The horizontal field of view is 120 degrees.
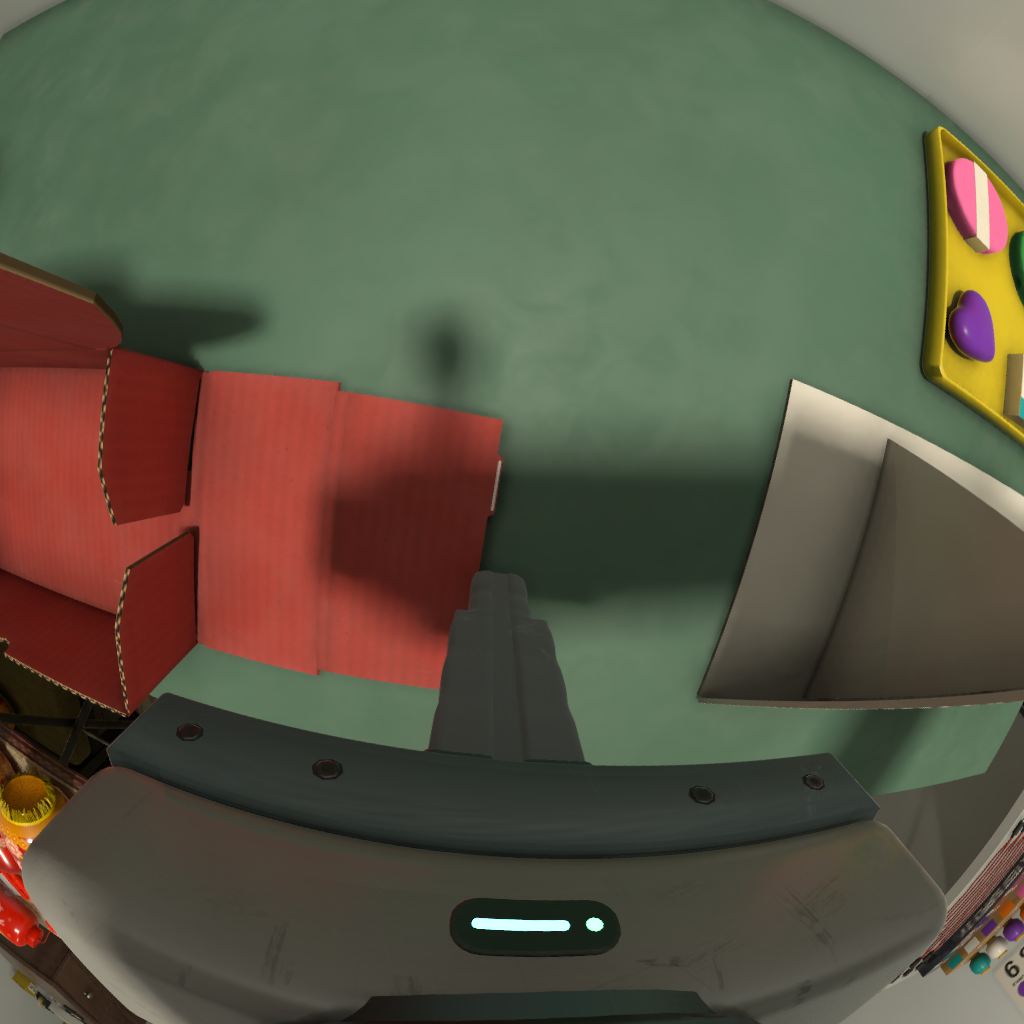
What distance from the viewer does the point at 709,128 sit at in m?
0.201

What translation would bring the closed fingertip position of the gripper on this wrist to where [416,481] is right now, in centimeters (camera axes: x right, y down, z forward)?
(-3.9, -5.2, 2.7)

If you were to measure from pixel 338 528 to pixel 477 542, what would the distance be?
71 mm

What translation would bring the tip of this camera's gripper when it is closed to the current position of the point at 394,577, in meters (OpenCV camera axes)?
(-0.053, -0.004, 0.037)

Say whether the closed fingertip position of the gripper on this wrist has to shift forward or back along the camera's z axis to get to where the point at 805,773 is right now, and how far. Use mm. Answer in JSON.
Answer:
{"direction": "back", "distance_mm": 135}

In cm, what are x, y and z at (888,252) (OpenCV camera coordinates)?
(24.0, -16.6, 21.6)

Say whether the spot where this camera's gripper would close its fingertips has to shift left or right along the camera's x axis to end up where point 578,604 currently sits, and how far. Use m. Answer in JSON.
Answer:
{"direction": "right", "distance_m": 0.042}

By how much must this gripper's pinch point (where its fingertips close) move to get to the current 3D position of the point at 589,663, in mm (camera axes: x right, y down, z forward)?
(50, 47, 54)

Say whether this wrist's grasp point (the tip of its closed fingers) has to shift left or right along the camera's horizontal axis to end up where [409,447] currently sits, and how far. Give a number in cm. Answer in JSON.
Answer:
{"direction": "left", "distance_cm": 4.2}

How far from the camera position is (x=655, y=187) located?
0.687 ft

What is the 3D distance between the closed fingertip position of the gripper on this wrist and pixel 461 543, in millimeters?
44

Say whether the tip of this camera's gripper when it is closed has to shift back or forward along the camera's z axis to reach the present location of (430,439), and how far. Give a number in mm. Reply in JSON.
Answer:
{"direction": "forward", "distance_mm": 24}

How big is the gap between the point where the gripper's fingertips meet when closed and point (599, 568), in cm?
6.8

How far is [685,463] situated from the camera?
239 mm

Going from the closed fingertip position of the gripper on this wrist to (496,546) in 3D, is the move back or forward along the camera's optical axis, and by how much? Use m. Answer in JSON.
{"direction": "forward", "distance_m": 0.039}

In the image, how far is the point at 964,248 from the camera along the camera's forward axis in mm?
210

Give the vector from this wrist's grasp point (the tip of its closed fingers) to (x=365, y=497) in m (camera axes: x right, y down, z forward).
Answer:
(-0.065, -0.044, 0.028)

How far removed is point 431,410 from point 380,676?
0.145m

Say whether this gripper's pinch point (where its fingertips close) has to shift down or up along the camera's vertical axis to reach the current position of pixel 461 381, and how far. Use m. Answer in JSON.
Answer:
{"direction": "up", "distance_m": 0.099}

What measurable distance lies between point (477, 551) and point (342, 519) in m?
0.070
